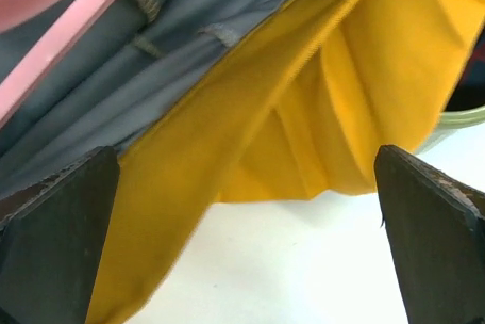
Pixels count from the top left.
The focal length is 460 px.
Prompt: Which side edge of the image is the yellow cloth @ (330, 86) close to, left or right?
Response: Right

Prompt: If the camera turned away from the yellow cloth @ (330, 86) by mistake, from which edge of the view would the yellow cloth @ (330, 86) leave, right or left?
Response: Right

